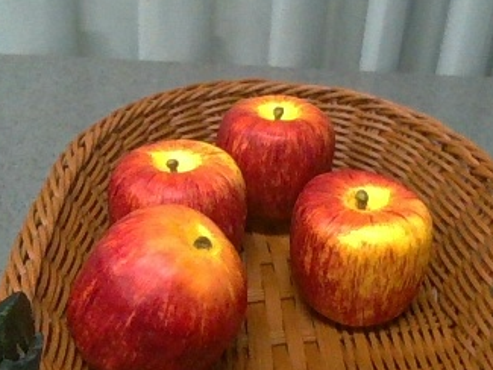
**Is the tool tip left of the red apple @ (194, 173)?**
Nope

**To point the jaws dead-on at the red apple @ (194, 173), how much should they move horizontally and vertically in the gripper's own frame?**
Left: 0.9 inches; down: 3.1 inches

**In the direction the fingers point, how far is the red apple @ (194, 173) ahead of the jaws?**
Approximately 7.0 inches

